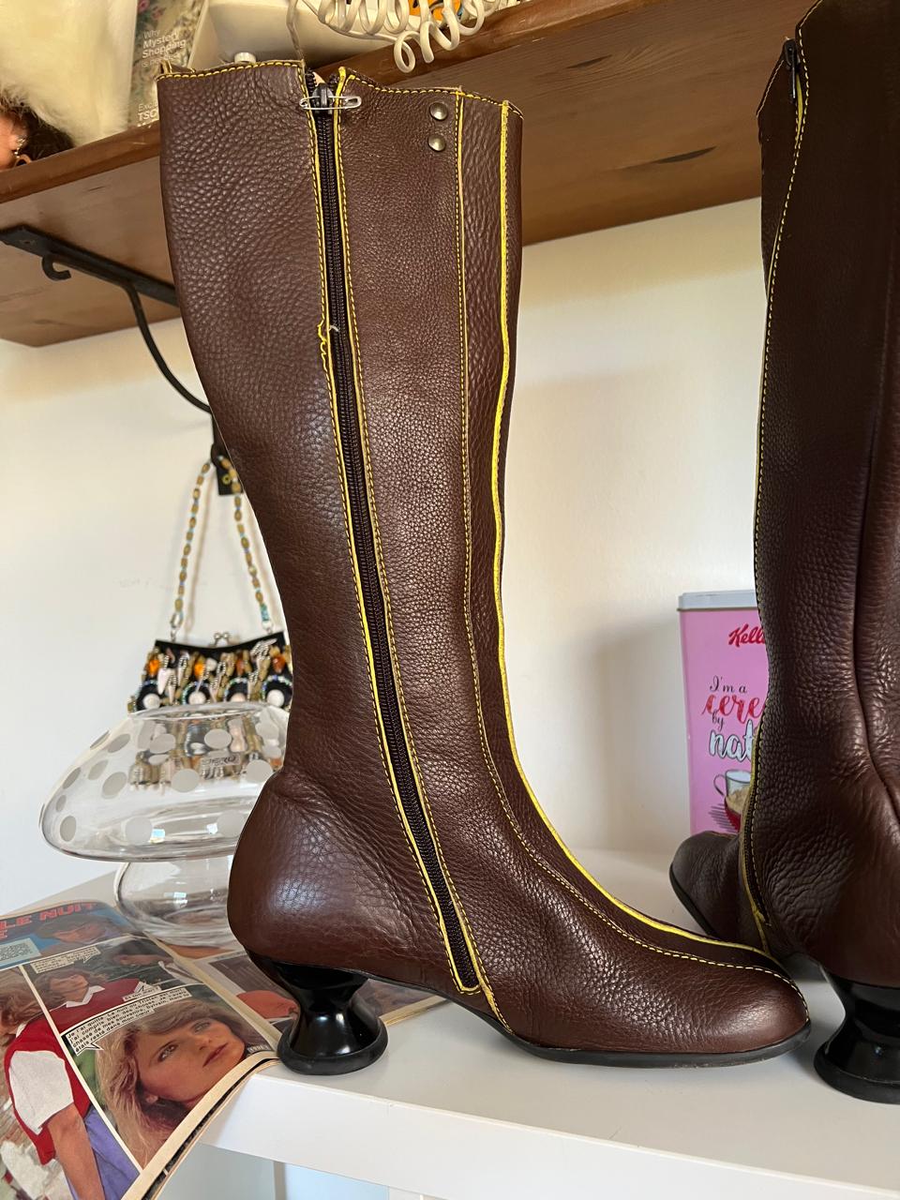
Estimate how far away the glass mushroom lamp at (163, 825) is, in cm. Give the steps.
Edge pixels: (42, 808), (253, 808)
Real size ≈ 15.6 cm
Size in the image = 253 - 42 = 211 px
Focal length ≈ 920 px
Depth = focal length · real size / size in the image = 920 · 15.6 / 211 = 68.0 cm
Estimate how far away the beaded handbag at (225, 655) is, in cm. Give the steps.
Edge pixels: (210, 459), (133, 713)
Real size ≈ 28.1 cm
Size in the image = √((210 - 133)² + (713 - 459)²) = 265 px
Depth = focal length · real size / size in the image = 920 · 28.1 / 265 = 97.6 cm
